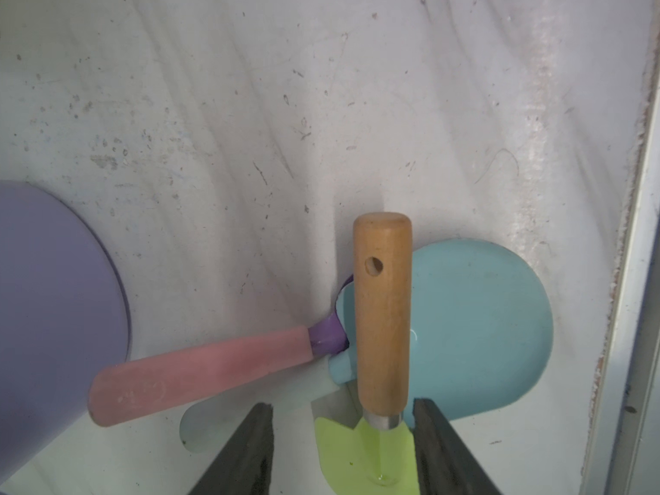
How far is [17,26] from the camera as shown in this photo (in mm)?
164

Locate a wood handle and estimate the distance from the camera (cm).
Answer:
[382,310], 10.7 cm

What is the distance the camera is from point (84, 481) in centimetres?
24.3

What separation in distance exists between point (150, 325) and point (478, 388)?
192 millimetres

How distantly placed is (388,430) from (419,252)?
73 millimetres

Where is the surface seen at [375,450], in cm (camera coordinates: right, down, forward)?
(2.2, 9.2, 13.9)

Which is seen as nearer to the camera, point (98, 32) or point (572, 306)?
point (572, 306)

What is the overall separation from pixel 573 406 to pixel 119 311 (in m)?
0.257

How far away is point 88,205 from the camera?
18.1 centimetres

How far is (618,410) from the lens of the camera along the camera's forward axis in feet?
0.448

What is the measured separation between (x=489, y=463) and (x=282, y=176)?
0.597ft

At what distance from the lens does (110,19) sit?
15.1 centimetres

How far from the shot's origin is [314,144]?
14.1 centimetres

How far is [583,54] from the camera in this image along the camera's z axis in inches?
4.36

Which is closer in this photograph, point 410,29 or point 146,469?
point 410,29

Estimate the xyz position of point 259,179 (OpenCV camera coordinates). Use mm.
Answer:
(-36, -33, 151)

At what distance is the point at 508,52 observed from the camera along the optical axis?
0.116m

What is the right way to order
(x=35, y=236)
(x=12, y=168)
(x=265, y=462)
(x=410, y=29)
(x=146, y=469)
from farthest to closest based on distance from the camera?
(x=146, y=469) > (x=12, y=168) > (x=35, y=236) > (x=410, y=29) > (x=265, y=462)
